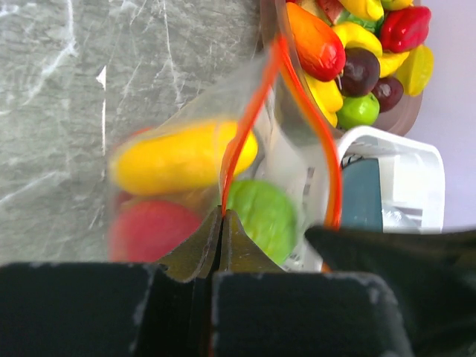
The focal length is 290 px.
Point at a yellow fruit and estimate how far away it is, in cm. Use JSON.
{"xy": [181, 160], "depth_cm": 21.1}
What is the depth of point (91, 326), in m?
0.030
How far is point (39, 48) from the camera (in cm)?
28.3
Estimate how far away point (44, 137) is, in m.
0.290
